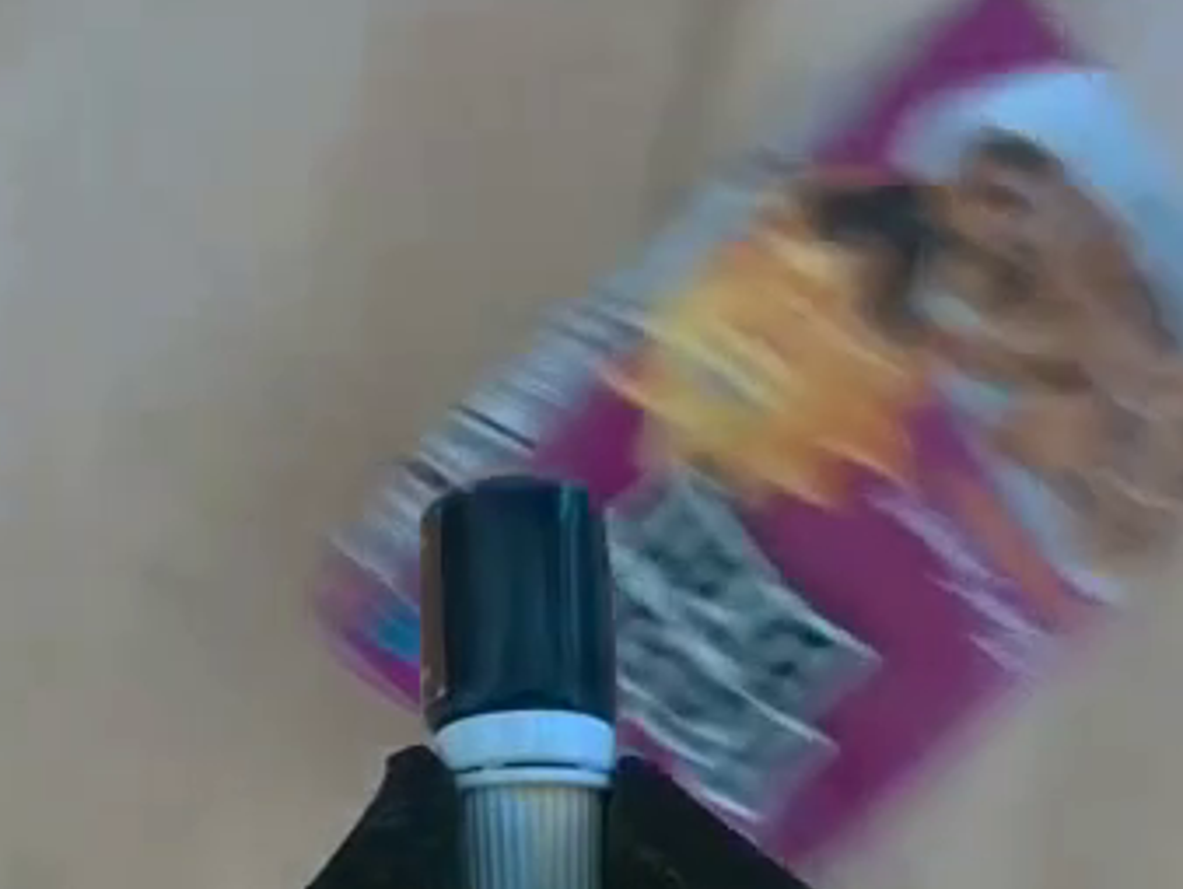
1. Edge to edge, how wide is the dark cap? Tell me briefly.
The dark cap is approximately 0.7 inches in width.
